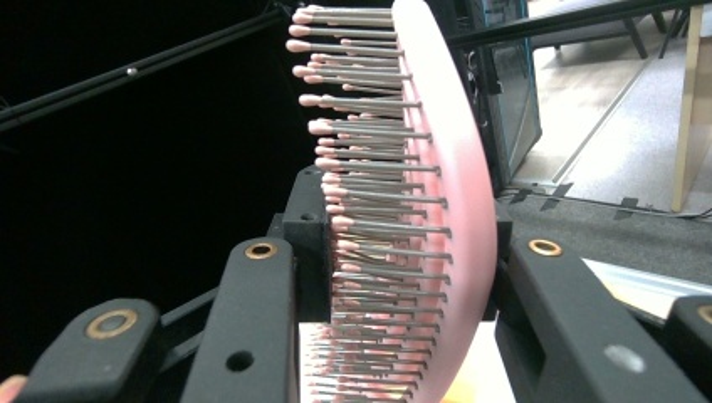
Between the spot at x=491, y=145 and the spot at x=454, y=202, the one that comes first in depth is the spot at x=454, y=202.
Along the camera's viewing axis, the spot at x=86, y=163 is 99 cm out.
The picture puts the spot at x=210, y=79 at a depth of 113 cm.
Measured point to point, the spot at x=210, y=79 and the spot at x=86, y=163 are 42 cm apart.
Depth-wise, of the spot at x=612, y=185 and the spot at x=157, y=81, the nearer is the spot at x=157, y=81.
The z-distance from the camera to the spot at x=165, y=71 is 104 cm.
